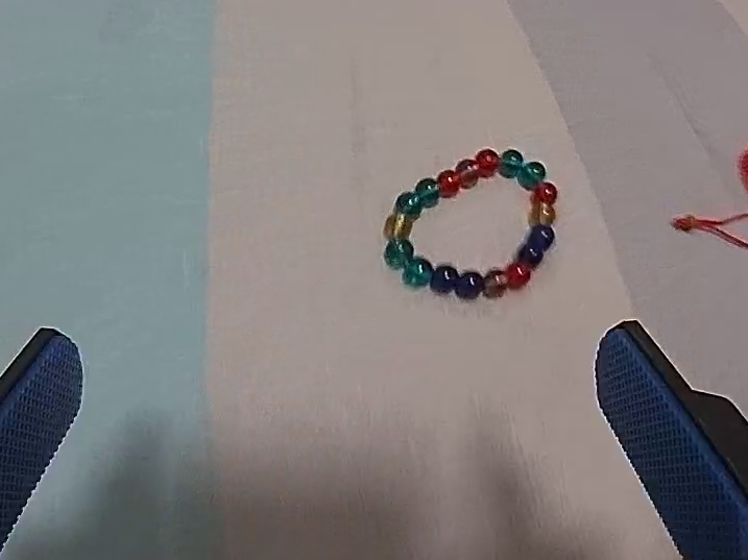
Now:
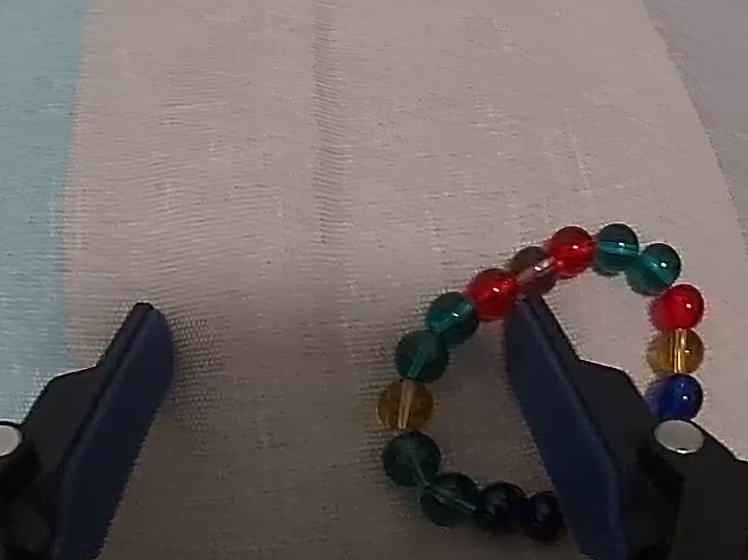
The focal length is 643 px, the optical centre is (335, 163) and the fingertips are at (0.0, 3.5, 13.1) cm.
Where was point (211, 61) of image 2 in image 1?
[291, 77]
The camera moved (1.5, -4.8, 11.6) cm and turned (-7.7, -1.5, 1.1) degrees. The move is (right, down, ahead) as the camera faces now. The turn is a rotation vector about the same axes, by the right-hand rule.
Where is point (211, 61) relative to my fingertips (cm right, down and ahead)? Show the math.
In image 1: (291, 77)
Lens distortion: small
Without the rotation = (291, 77) rotated by (7.7, 1.5, -1.1) degrees = (304, -12)
Disparity in x = 304 - 211 = 93 px
Pixels from centre = 304 - 335 = -31 px
Depth = (focal length × move right - pixels from centre × move ahead) / disparity = (643 × 1.5 - (-31) × 11.6) / 93 = (964.5 - (-359.6)) / 93 = 1324.1 / 93 = 14.2 cm
Right of the camera = (x - centre x) × depth / focal length = (211 - 335) × 14.2 / 643 = -2.7 cm
Down from the camera = (y - centre y) × depth / focal length = (61 - 163) × 14.2 / 643 = -2.3 cm
Offset = (right, down, depth) - fingertips = (-2.7, -2.3, 14.2) - (0.0, 3.5, 13.1) = (-2.7, -5.8, 1.1) cm
Is that point where the fingertips would close? no
